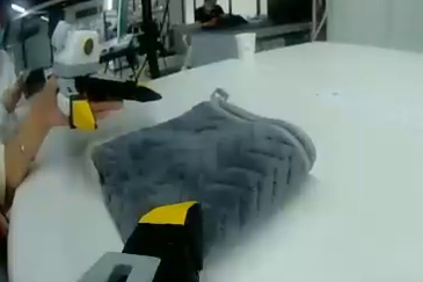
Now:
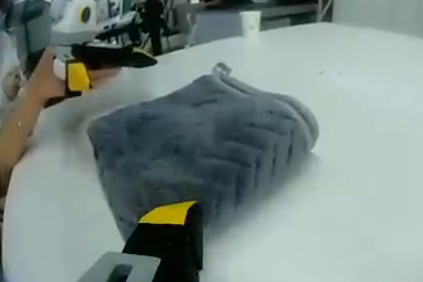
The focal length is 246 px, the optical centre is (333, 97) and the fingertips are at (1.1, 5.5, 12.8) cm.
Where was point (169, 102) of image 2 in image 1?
[171, 129]
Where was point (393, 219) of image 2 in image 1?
[390, 235]
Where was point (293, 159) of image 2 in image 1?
[293, 181]
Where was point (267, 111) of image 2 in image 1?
[265, 137]
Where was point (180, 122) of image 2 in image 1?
[183, 149]
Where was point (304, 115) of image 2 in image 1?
[301, 139]
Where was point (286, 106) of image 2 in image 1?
[283, 131]
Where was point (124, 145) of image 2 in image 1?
[130, 170]
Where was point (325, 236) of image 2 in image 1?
[325, 252]
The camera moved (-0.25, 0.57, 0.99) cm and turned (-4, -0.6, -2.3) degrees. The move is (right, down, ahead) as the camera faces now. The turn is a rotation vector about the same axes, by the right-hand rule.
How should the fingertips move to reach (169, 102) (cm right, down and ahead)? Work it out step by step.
Same point in image 1: (171, 129)
Lens distortion: too large to triangulate
Estimated depth ~ 21.8 cm
Right of the camera ~ -17.3 cm
Down from the camera ~ 0.6 cm
From the fingertips = (right, down, depth) - fingertips = (-17.3, 0.6, 21.8) - (1.1, 5.5, 12.8) = (-18.4, -4.9, 9.0) cm
Between the fingers? no
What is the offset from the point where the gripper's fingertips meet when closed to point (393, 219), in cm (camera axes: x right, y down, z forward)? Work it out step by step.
Same point in image 1: (390, 235)
Lens distortion: too large to triangulate
Estimated depth ~ 16.4 cm
Right of the camera ~ 4.5 cm
Down from the camera ~ 9.2 cm
From the fingertips = (right, down, depth) - fingertips = (4.5, 9.2, 16.4) - (1.1, 5.5, 12.8) = (3.4, 3.7, 3.6) cm
Between the fingers? no
